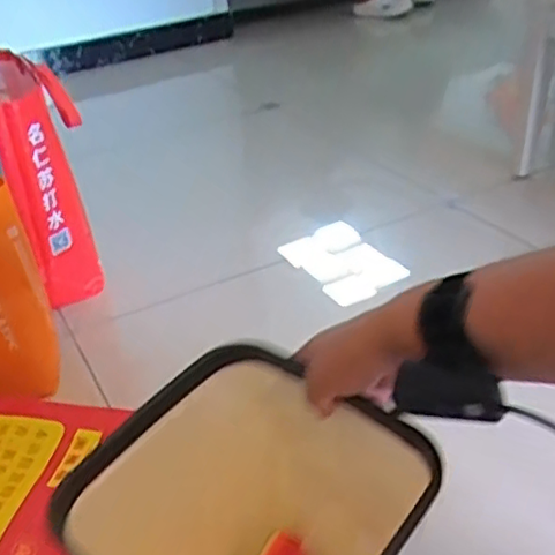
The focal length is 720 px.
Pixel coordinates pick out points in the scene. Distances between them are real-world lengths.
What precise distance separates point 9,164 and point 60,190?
10.7 centimetres

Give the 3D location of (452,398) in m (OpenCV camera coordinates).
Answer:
(0.113, 0.078, 0.461)

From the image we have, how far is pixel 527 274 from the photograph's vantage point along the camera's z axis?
0.44 metres

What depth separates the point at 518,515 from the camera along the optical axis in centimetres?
71.9

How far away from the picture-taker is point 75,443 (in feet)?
2.83

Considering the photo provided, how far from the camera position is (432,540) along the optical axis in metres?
0.70

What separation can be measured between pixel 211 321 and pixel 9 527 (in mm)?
608

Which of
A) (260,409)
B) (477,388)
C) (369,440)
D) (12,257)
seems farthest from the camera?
(12,257)

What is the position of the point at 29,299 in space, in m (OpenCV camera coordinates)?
(-0.359, 0.032, 1.039)

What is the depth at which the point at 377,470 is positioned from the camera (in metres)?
0.59

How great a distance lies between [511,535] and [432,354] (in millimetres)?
353

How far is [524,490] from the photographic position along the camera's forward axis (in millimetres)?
720

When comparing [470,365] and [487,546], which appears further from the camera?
[487,546]

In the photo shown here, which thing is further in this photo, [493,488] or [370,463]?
[493,488]

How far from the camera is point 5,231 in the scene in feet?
3.20

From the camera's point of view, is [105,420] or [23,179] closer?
[105,420]

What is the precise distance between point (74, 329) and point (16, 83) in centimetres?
51.5

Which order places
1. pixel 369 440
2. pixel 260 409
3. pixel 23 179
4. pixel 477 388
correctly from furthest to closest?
pixel 23 179
pixel 260 409
pixel 369 440
pixel 477 388

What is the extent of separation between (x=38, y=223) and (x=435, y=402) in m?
0.94

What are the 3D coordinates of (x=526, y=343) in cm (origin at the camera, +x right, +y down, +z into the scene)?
(14.8, 3.9, 42.7)

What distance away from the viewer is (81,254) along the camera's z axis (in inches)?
53.46

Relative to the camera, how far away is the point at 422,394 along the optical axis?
467 millimetres

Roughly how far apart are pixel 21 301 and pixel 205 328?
37.8 cm
